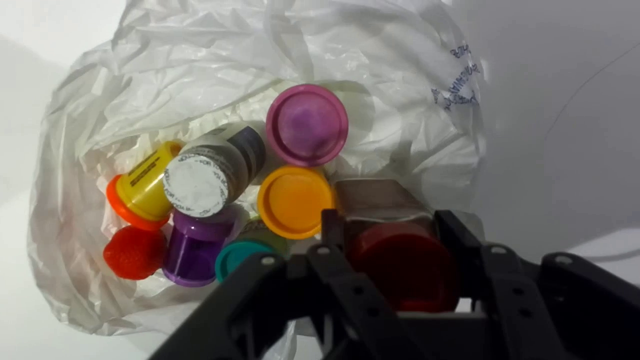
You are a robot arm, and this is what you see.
Compared with pixel (241, 154), is pixel (451, 226) closer to the camera? True or false? Answer: true
Which one is more in the foreground, the orange-lidded tub at (296, 202) or pixel (494, 220)? If something is missing from the image, reply "not visible". Answer: orange-lidded tub at (296, 202)
How far off is the pink-lidded tub at (306, 125) from whoever took this picture in cm? Just the number. If something is missing from the image, reply "not visible". Answer: 22.6
Compute the depth of the white-topped bottle at (215, 169) in camera coordinates. I need it in cm. Just the number. If something is missing from the image, reply "not visible". Answer: 20.5
Range to the yellow tub at (149, 175) in cm? Just the number. If something is missing from the image, reply "not visible". Answer: 25.9
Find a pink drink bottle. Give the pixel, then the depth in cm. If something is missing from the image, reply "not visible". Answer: not visible
Taking depth into account, what's the distance between pixel (329, 281) and pixel (336, 16) in cm? Just the number. Answer: 17.0
